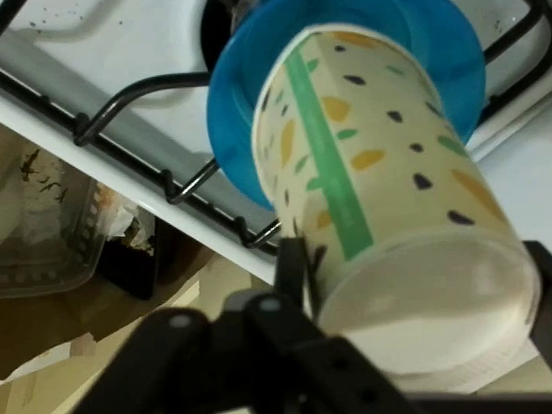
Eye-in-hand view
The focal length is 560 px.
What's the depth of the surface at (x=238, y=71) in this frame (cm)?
22.7
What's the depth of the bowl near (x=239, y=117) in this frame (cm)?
24.0
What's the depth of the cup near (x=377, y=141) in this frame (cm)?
16.3
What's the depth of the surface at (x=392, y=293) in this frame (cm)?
14.6
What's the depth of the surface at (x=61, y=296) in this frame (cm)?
60.7
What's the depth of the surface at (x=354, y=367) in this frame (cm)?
9.3
